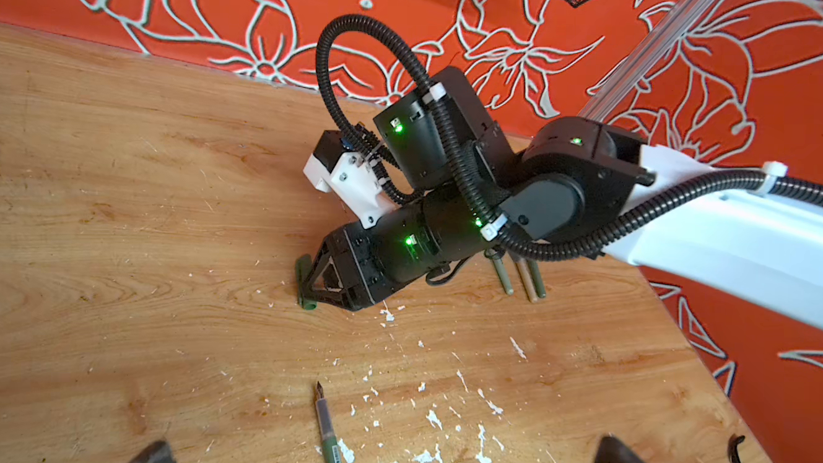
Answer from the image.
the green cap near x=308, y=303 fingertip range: 0.327 m.
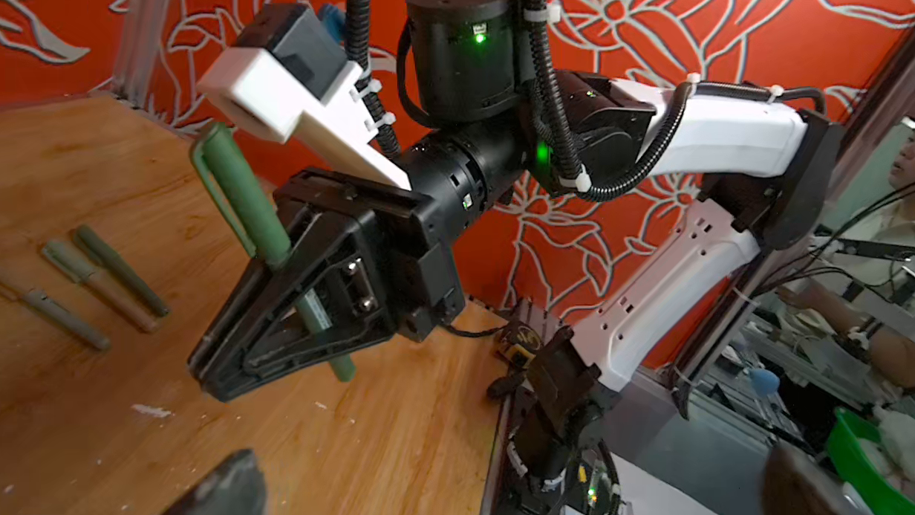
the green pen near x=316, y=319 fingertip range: 0.151 m.
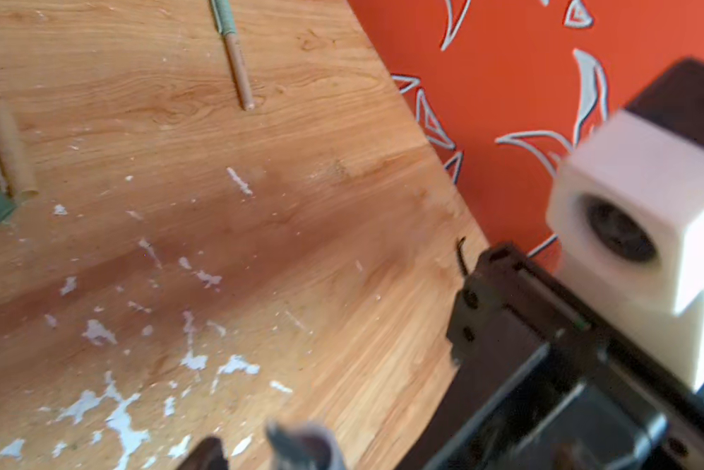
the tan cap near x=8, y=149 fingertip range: 0.284 m.
